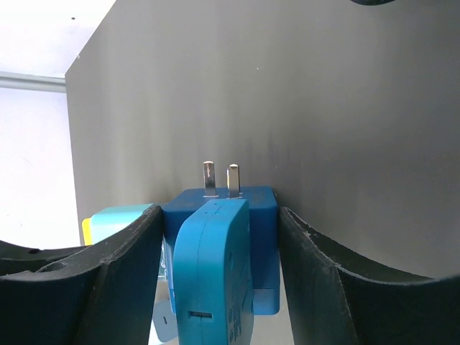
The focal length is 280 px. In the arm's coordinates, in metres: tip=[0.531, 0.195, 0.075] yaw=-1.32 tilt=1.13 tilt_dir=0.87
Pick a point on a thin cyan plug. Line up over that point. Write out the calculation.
Thin cyan plug: at (208, 165)
Spot straight below the gripper: (222, 213)
Error right in the image ~ -0.023 m
Error up in the image ~ 0.024 m
Image right, in the arm's axes = (cos(yaw), sin(yaw)) = (cos(-1.32), sin(-1.32)) = (0.248, -0.969)
Image up, in the arm's axes = (-sin(yaw), cos(yaw)) = (0.969, 0.248)
Move = error right * image right + error up * image up = -0.023 * (0.248, -0.969) + 0.024 * (0.969, 0.248) = (0.018, 0.028) m
Goal = tip + move = (0.531, 0.195) + (0.018, 0.028) = (0.549, 0.223) m
Length of the move = sqrt(0.018**2 + 0.028**2) = 0.033 m
Lined up already (within 0.02 m)? 0.033 >= 0.02, so no
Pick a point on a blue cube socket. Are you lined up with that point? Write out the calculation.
Blue cube socket: at (261, 198)
Spot straight below the gripper: (222, 213)
Error right in the image ~ 0.007 m
Error up in the image ~ 0.007 m
Image right, in the arm's axes = (cos(yaw), sin(yaw)) = (cos(-1.32), sin(-1.32)) = (0.248, -0.969)
Image up, in the arm's axes = (-sin(yaw), cos(yaw)) = (0.969, 0.248)
Move = error right * image right + error up * image up = 0.007 * (0.248, -0.969) + 0.007 * (0.969, 0.248) = (0.009, -0.005) m
Goal = tip + move = (0.531, 0.195) + (0.009, -0.005) = (0.540, 0.190) m
Length of the move = sqrt(0.009**2 + (-0.005)**2) = 0.010 m
Lined up (within 0.02 m)? 0.010 < 0.02, so yes
